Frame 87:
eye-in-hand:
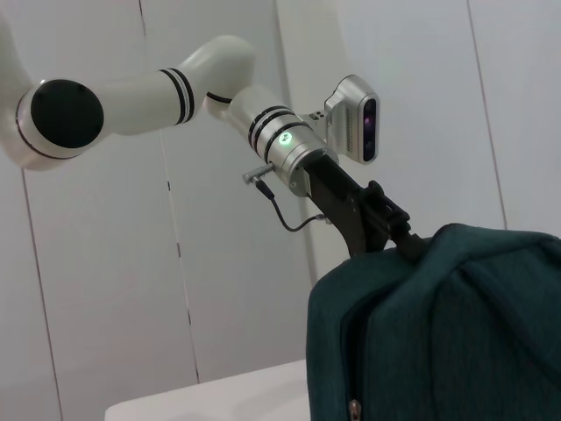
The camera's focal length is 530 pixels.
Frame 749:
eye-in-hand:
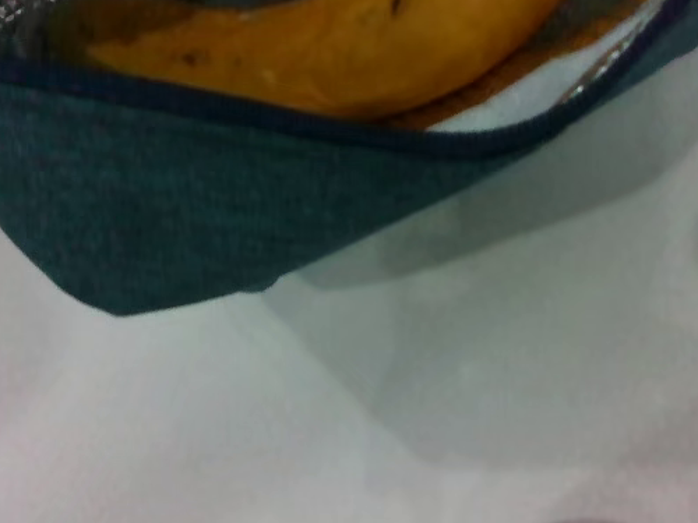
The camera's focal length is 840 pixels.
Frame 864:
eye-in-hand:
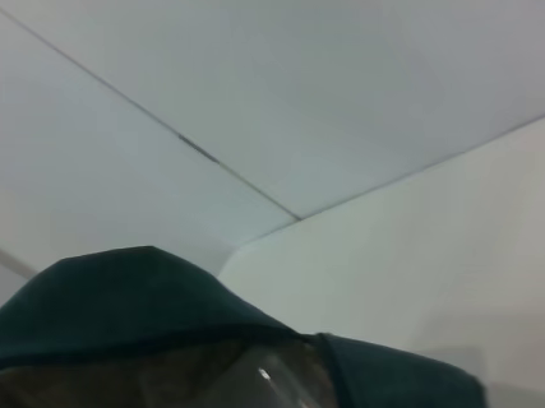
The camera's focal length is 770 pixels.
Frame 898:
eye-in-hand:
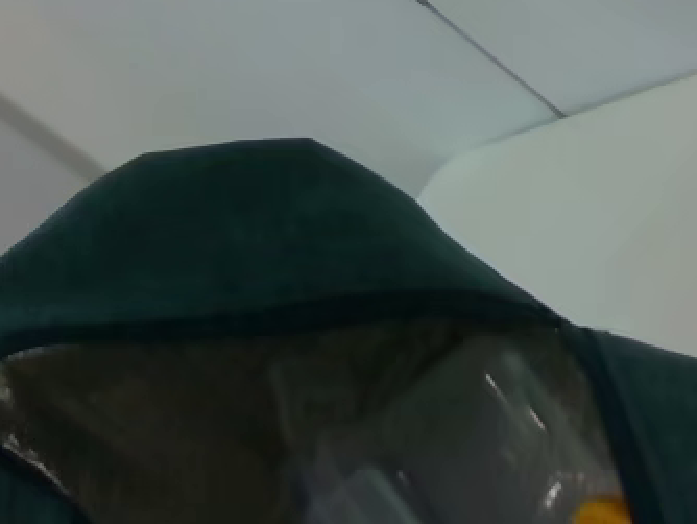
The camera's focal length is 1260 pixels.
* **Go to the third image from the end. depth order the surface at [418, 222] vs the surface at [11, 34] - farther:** the surface at [11, 34]
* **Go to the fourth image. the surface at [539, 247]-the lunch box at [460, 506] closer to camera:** the lunch box at [460, 506]
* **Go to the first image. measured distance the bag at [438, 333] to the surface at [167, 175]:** 1.23 m
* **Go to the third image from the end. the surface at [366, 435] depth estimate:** 0.24 m
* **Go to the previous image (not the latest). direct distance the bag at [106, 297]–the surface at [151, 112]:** 0.41 m
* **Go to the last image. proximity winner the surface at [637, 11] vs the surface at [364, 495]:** the surface at [364, 495]
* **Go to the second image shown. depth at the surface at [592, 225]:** 0.24 m
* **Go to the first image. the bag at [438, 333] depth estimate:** 0.31 m
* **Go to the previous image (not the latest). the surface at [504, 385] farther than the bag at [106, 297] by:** 0.09 m
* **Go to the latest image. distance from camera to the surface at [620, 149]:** 0.63 m
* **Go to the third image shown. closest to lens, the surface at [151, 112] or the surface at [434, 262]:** the surface at [434, 262]
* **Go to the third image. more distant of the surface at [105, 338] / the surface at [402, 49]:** the surface at [402, 49]
